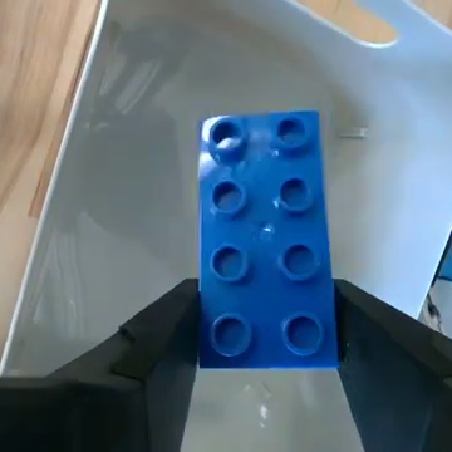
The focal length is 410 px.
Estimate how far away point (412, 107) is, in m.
0.18
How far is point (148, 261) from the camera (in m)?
0.20
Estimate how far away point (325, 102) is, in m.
0.21
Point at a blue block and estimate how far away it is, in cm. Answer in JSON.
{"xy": [268, 322], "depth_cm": 9.2}
